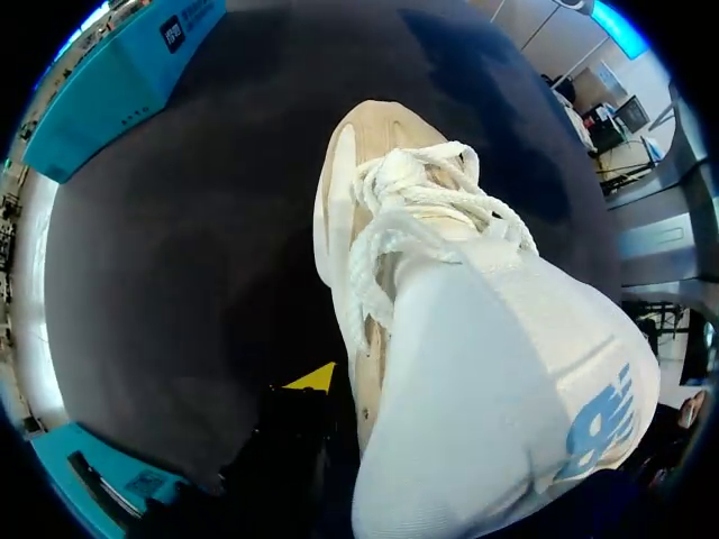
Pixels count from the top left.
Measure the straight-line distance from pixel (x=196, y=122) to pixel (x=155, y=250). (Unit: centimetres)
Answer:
13.4
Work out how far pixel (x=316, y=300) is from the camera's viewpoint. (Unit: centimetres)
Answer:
15.8
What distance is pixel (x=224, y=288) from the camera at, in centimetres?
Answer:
15.2
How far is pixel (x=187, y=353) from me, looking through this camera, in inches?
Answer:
5.6
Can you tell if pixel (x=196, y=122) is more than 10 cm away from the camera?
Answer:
Yes.
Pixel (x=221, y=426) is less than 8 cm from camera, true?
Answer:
No.
